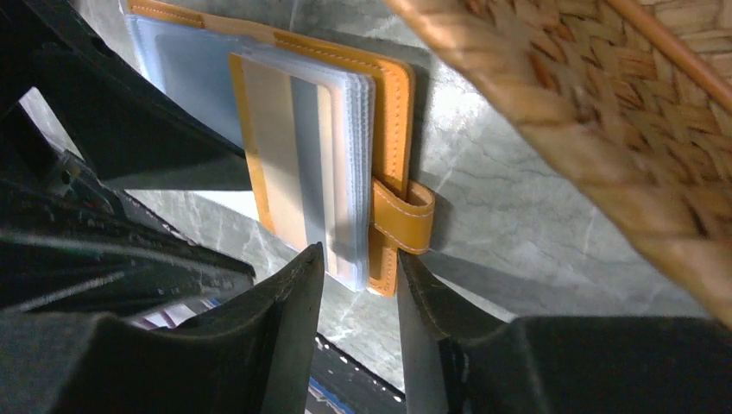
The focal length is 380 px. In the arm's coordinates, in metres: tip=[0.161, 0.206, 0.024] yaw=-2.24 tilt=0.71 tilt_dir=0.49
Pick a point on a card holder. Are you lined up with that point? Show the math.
Card holder: pixel (402, 200)
Where the gripper would land if lowered straight down: (358, 252)
Gap right in the picture ≈ 0.015 m
Gap up in the picture ≈ 0.027 m
Picture right, in the arm's axes = (cos(yaw), sin(yaw)) = (cos(-2.24), sin(-2.24)) = (-0.620, -0.784)
Picture up, in the arm's axes = (-sin(yaw), cos(yaw)) = (0.784, -0.620)
Move = gap right * picture right + gap up * picture up = 0.015 * (-0.620, -0.784) + 0.027 * (0.784, -0.620) = (0.012, -0.029) m
Target = tip + move = (0.161, 0.206) + (0.012, -0.029) = (0.173, 0.177) m
Length of the move = sqrt(0.012^2 + (-0.029)^2) = 0.031 m
Lined up (within 0.02 m)? 0.031 >= 0.02, so no
